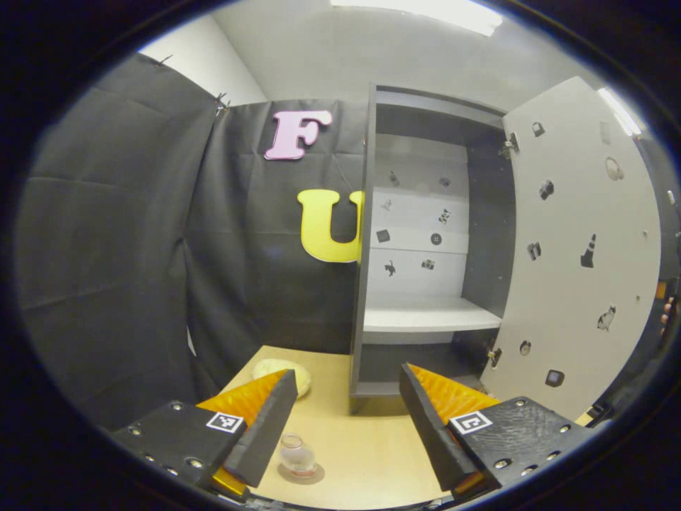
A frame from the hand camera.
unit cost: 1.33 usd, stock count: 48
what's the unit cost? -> 1.33 usd
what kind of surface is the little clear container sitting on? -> it's on a light wood-coloured tabletop.
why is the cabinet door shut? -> it isn't, the door is open
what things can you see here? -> there's an open cabinet with stickers, two big letters on a black curtain, a small glass container, a pale rounded object and two gripper fingers.
Quick check: how far is the dark cabinet at <428, 241> from pixel <194, 350>, in cm? A rough figure will do. Just the number. -> 114
